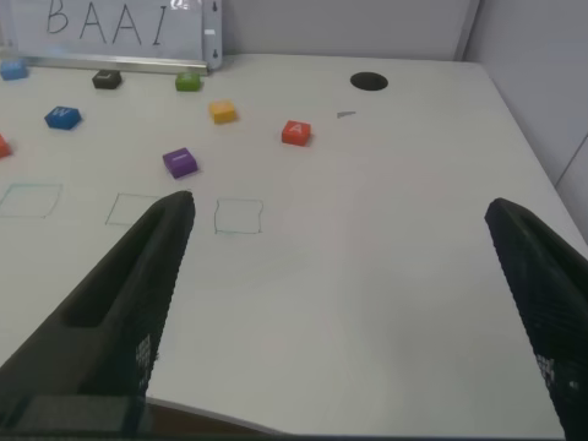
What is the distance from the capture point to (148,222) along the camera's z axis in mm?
107

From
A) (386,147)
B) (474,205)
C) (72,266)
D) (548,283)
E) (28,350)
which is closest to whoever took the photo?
(28,350)

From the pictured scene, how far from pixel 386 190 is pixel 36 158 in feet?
1.378

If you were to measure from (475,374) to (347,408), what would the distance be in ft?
0.349

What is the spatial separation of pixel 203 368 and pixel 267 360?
50 millimetres

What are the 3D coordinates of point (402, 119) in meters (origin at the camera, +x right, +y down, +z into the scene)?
(0.152, -0.141, 0.550)

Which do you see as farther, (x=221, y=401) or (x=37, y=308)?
(x=37, y=308)

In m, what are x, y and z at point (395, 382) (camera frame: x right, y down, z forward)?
(0.078, 0.125, 0.300)

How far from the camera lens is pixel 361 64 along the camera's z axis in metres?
0.662

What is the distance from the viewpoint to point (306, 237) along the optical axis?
0.402 meters

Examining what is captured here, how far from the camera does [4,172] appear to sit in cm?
47.1

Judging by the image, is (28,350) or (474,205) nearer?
(28,350)

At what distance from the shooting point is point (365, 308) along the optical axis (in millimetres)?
346

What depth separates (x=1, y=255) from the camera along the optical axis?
387mm

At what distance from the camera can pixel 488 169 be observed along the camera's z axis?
0.476m

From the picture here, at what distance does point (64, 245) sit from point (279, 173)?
23.5cm

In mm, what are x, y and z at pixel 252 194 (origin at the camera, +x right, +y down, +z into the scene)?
(-45, -29, 445)

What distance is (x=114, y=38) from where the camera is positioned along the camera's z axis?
24.52 inches

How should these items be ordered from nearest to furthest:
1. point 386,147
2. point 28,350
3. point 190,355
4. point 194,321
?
point 28,350
point 190,355
point 194,321
point 386,147

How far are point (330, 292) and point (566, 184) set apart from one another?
1.084 feet

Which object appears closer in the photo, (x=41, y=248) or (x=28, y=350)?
(x=28, y=350)

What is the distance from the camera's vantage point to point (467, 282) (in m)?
0.363

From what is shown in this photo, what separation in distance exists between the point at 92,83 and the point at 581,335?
26.84 inches
